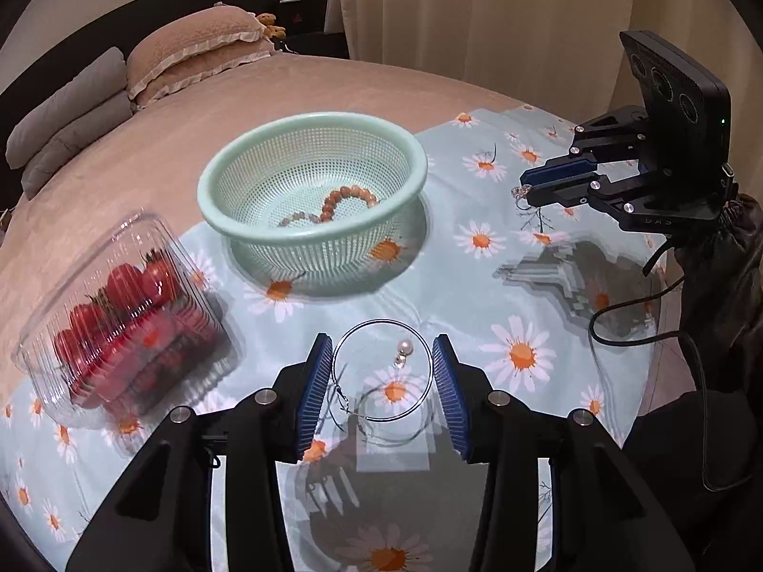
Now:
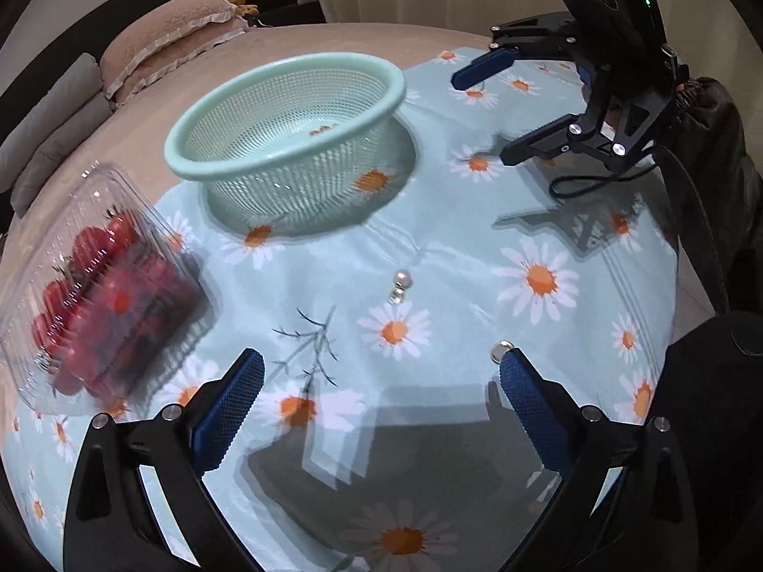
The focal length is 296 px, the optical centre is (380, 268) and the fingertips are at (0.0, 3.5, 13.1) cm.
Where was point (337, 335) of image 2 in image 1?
[347, 390]
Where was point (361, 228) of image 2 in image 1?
[373, 296]
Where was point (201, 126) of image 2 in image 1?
[230, 170]
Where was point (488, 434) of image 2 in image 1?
[464, 476]
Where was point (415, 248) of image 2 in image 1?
[419, 320]
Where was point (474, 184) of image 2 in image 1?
[475, 261]
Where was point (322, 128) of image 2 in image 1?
[342, 190]
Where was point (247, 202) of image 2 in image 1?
[273, 260]
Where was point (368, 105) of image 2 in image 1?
[390, 178]
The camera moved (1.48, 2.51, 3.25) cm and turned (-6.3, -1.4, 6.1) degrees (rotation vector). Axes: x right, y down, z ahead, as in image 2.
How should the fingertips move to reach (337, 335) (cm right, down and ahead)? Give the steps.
In image 1: (347, 390)
Lens distortion: small
Corrected for the turn = (347, 390) rotated by (6.3, 1.4, -6.1) degrees = (366, 356)
Shift in x = 366 − 337 = 29 px
Pixels from centre = 366 − 380 = -14 px
Depth = (focal length × move right − pixels from centre × move ahead) / shift = (296 × 1.48 − (-14) × 3.25) / 29 = (438.08 − (-45.5)) / 29 = 483.58 / 29 = 16.7 cm
Right of the camera = (x − centre x) × depth / focal length = (337 − 380) × 16.7 / 296 = -2.4 cm
Down from the camera = (y − centre y) × depth / focal length = (335 − 268) × 16.7 / 296 = 3.8 cm
From the fingertips = (right, down, depth) − fingertips = (-2.4, 3.8, 16.7) − (0.0, 3.5, 13.1) = (-2.4, 0.3, 3.6) cm
Between the fingers? no
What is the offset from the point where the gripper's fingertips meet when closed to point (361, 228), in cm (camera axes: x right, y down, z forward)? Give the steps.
In image 1: (373, 296)
Lens distortion: small
Corrected for the turn = (373, 296) rotated by (6.3, 1.4, -6.1) degrees = (382, 264)
Shift in y = 264 − 228 = 36 px
Pixels from centre = 264 − 268 = -4 px
Depth = (focal length × move down − pixels from centre × move ahead) / shift = (296 × 2.51 − (-4) × 3.25) / 36 = (742.96 − (-13)) / 36 = 755.96 / 36 = 21.0 cm
Right of the camera = (x − centre x) × depth / focal length = (361 − 380) × 21.0 / 296 = -1.3 cm
Down from the camera = (y − centre y) × depth / focal length = (228 − 268) × 21.0 / 296 = -2.8 cm
From the fingertips = (right, down, depth) − fingertips = (-1.3, -2.8, 21.0) − (0.0, 3.5, 13.1) = (-1.3, -6.3, 7.9) cm
Between the fingers? no
